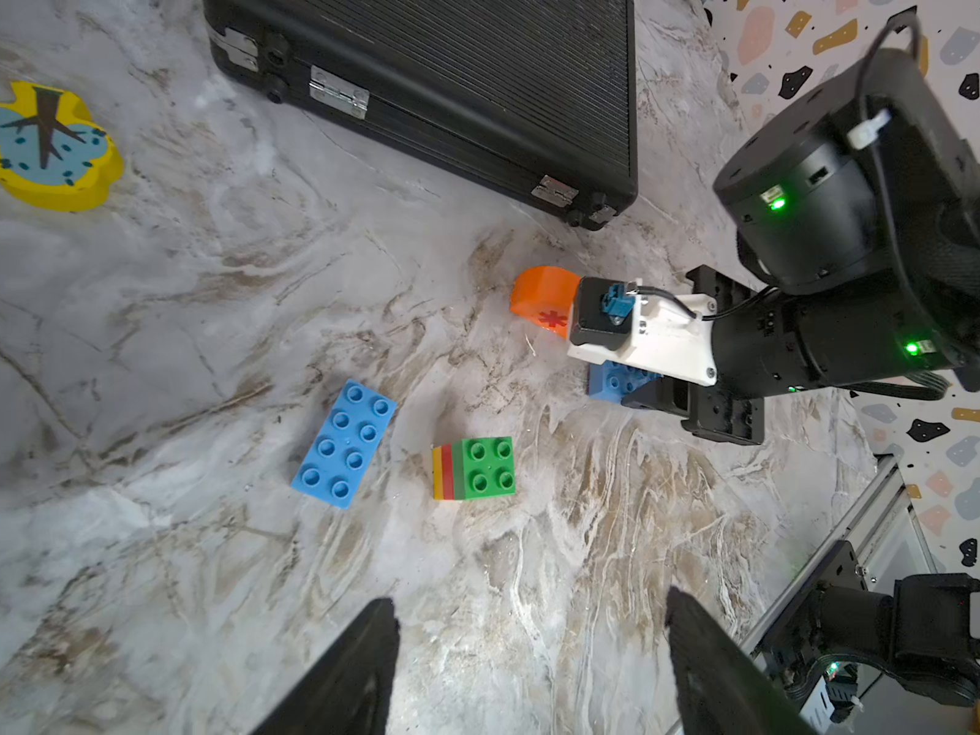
Can you tell me the distance from the gripper's fingers to the black case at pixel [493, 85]?

31.0 cm

By how much should the gripper move forward to bring its tips level with the bumpy blue brick at pixel [615, 378]?

23.9 cm

Can you see if the green brick at pixel [485, 457] is left of the fingertips? Yes or no?

yes

How big is the sideways gap from the hand to the bumpy blue brick at pixel [615, 378], and which way?

6.8 cm to the right

How far forward must the end effector still travel before its fingertips draw level with the green brick at pixel [485, 457]?

12.8 cm

